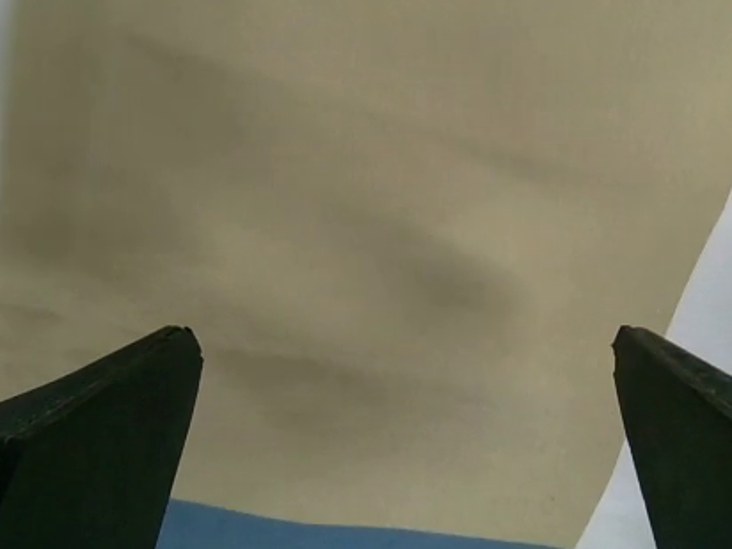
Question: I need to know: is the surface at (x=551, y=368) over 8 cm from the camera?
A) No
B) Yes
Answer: B

